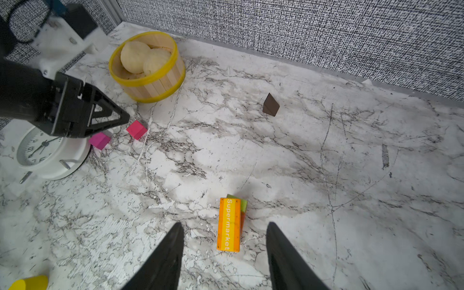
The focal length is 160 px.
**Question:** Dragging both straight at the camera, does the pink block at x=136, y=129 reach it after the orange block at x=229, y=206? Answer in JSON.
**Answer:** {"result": "yes"}

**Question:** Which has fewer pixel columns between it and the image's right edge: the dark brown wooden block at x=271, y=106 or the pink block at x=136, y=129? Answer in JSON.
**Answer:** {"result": "the dark brown wooden block"}

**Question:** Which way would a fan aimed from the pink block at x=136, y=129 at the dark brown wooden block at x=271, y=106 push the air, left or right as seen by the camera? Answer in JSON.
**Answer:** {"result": "right"}

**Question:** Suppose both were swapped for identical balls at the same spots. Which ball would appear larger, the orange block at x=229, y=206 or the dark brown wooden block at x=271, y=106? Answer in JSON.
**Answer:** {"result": "the orange block"}

